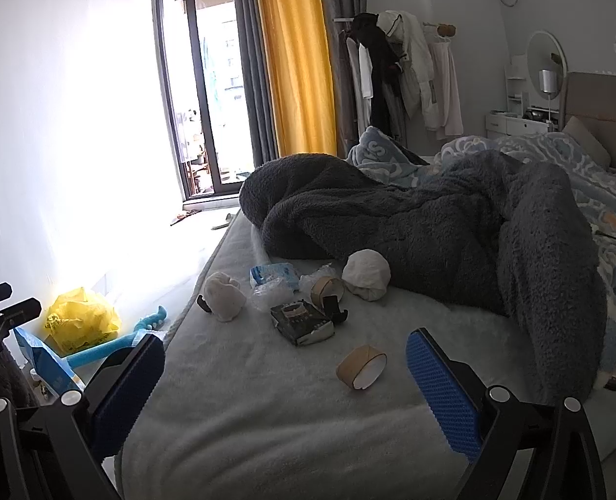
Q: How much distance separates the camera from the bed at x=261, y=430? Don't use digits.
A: Nine inches
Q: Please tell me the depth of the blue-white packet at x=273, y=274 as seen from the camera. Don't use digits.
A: Nineteen inches
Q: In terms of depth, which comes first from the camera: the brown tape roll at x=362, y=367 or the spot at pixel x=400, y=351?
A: The brown tape roll at x=362, y=367
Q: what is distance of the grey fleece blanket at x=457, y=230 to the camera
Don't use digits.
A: Sixteen inches
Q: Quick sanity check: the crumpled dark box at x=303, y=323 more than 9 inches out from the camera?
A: Yes
